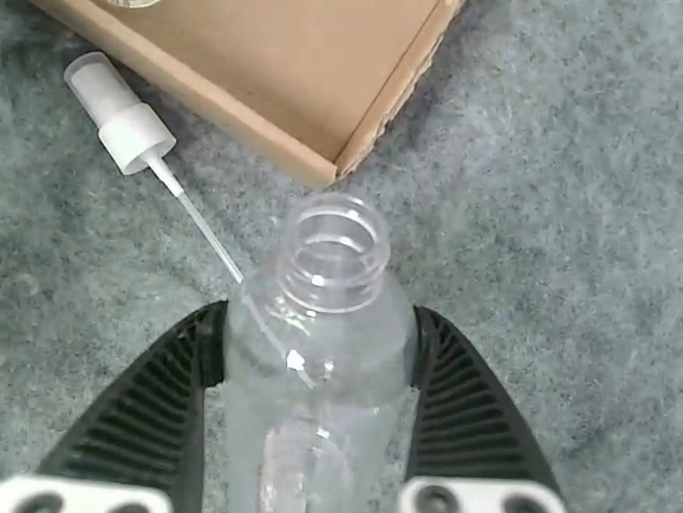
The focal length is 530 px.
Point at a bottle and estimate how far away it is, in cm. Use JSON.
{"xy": [350, 367], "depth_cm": 12.2}
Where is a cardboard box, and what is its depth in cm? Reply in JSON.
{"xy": [300, 50], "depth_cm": 21.2}
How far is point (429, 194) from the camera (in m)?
0.219
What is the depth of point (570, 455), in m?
0.223
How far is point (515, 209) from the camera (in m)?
0.222
